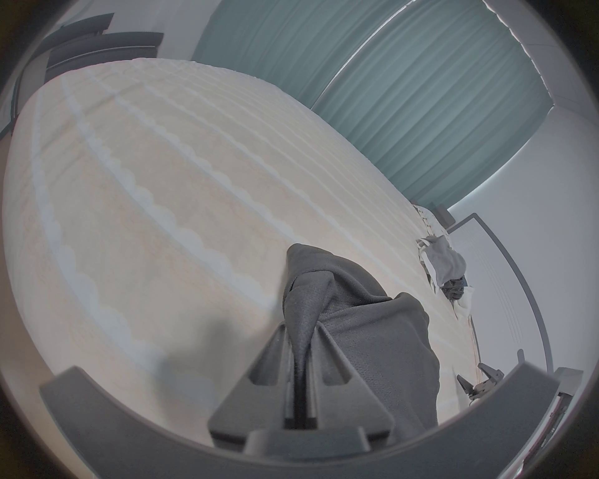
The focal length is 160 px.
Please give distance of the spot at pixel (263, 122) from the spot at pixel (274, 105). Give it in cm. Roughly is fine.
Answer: About 28 cm.
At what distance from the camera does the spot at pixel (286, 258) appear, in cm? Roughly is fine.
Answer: About 15 cm.
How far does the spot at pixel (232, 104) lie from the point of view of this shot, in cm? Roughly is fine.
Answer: About 28 cm.
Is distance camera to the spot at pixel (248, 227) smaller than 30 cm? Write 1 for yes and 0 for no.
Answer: 1
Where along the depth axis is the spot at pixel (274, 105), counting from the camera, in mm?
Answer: About 473 mm.
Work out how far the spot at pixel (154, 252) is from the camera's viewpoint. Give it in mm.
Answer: About 87 mm.
